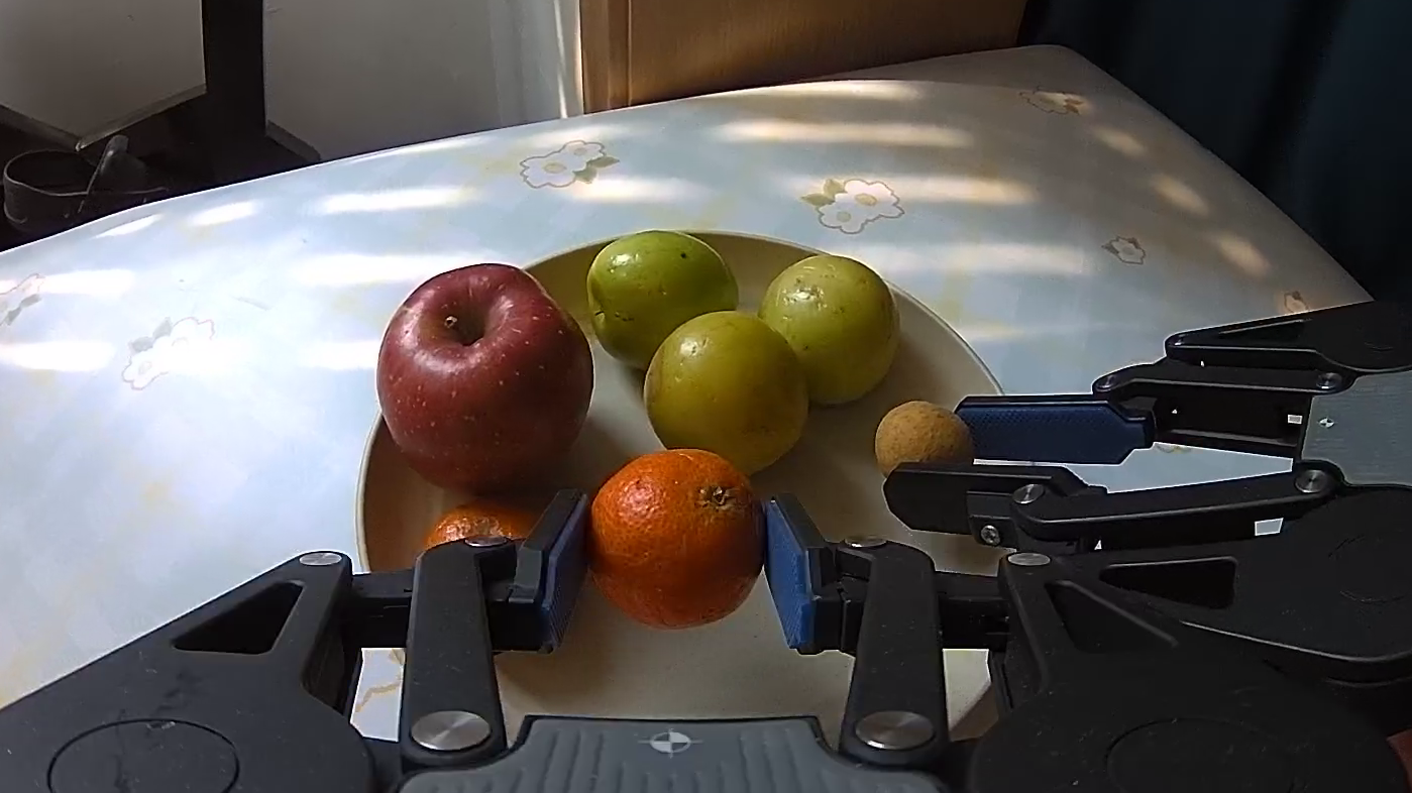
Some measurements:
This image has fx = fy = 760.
### Scanning the image left to right, which of the red apple or the small brown round fruit located at <925, 440> would the arm reach last?
the small brown round fruit

### With image x growing to the right, if the target is the red apple and the gripper is at the small brown round fruit located at <925, 440>, is the error (target x minus gripper x) positive or negative?
negative

### If the frame stays fixed, which way must the picture move to put the cream plate located at <950, 354> in the centre, left or right?
left

### Which side of the cream plate located at <950, 354> would you tap to send it away from the middle of the picture, left or right?
left

